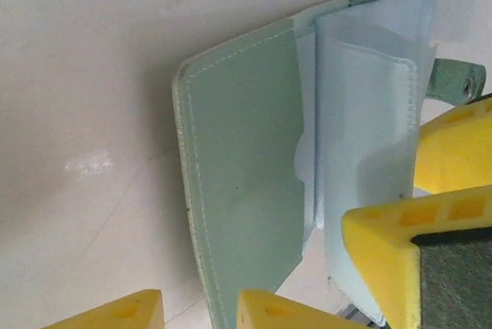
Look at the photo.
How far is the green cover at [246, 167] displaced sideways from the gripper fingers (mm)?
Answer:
right by 16mm
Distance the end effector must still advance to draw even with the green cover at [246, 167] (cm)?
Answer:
5.6cm
